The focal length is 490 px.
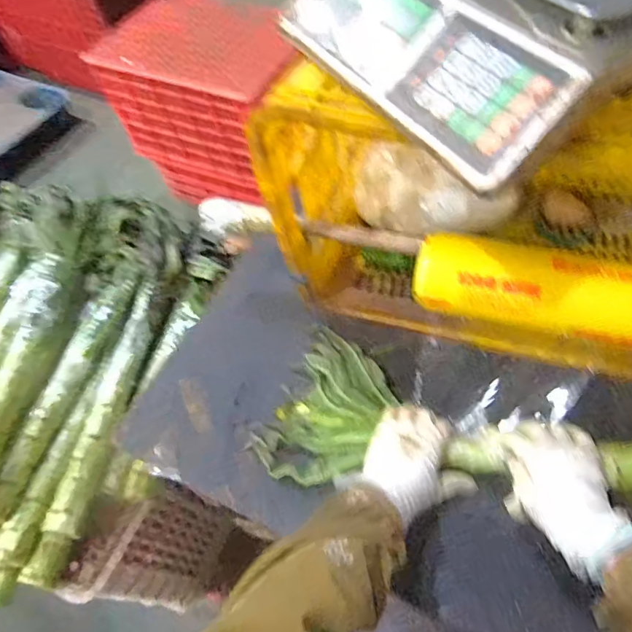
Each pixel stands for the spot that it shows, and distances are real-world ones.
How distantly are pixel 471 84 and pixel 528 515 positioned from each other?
42.1 cm

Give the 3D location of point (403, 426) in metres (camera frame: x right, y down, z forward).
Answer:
(0.102, 0.123, 0.568)

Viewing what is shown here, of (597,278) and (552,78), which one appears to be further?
(597,278)

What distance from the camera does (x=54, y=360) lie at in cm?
90.5

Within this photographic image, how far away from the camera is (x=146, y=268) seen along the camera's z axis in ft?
3.100

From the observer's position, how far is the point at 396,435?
55.9 cm

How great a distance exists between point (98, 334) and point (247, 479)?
1.440 ft

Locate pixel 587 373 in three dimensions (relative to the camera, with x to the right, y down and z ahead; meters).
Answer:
(0.347, 0.073, 0.603)

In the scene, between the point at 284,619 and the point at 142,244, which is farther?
the point at 142,244

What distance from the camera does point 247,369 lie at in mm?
700

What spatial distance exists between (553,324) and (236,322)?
0.432m

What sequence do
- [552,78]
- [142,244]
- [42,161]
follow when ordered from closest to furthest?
[552,78] → [142,244] → [42,161]

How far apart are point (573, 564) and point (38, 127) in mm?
2631

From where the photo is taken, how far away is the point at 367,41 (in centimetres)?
41.6

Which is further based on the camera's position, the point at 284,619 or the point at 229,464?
the point at 229,464

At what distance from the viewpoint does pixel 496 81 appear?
0.341m

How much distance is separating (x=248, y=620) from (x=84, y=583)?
556mm

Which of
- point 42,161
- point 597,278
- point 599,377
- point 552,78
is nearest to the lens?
point 552,78

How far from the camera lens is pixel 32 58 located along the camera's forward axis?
2.184m

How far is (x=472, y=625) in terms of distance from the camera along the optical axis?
0.519m

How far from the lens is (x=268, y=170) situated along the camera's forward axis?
508 mm

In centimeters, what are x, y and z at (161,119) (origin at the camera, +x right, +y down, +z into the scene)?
(-50.1, -65.1, 164.3)

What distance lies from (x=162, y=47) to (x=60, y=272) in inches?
37.60
